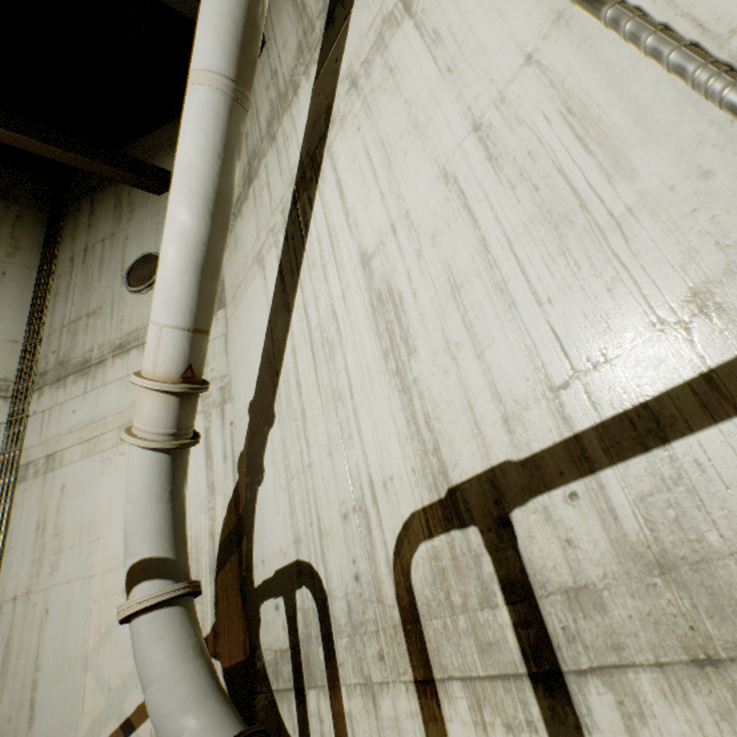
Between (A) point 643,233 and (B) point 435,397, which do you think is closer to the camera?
(A) point 643,233

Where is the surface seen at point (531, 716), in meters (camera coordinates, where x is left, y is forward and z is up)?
(-0.73, 1.87, -1.56)

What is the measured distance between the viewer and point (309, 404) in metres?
3.95

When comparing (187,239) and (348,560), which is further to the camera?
(187,239)

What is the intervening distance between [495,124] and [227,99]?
2.35 metres

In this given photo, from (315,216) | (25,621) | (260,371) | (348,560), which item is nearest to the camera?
(348,560)

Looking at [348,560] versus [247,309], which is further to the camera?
[247,309]

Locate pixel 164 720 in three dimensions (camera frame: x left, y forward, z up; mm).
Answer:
(1460, 3127, -2536)

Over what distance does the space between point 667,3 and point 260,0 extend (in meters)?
3.25

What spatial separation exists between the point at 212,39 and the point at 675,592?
4.66 meters

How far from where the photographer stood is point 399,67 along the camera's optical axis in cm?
343

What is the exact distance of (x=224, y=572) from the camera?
4766 mm

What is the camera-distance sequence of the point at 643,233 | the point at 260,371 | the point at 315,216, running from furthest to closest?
1. the point at 260,371
2. the point at 315,216
3. the point at 643,233

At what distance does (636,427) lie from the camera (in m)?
1.66

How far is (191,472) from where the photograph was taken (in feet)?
18.0

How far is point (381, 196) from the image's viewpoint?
3399 millimetres

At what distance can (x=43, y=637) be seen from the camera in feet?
17.3

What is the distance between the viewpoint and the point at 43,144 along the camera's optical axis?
719 cm

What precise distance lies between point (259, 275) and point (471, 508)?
13.8 ft

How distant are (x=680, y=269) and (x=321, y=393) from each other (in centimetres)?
279

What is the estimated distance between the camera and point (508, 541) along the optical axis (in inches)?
81.6

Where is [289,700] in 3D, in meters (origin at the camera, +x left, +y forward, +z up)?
(0.65, 3.58, -2.77)

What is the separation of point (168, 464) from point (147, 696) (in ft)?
5.67
